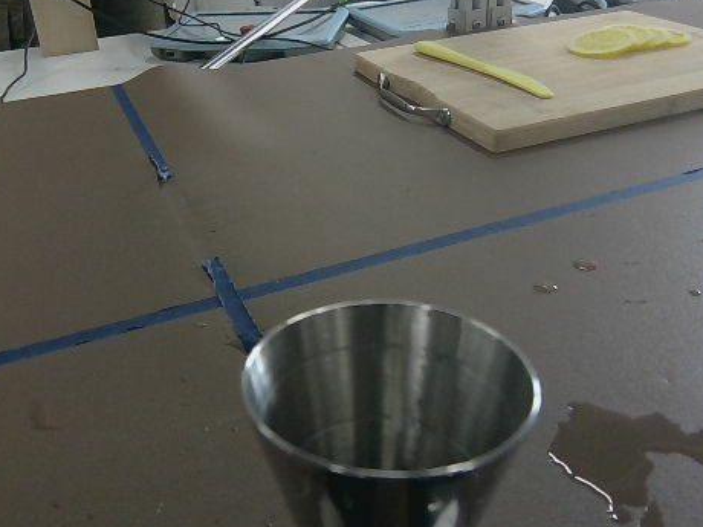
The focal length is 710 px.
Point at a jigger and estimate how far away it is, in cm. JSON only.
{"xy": [391, 408], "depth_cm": 19.3}
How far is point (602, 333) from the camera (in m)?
0.311
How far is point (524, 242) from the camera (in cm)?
38.3
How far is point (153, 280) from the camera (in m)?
0.369
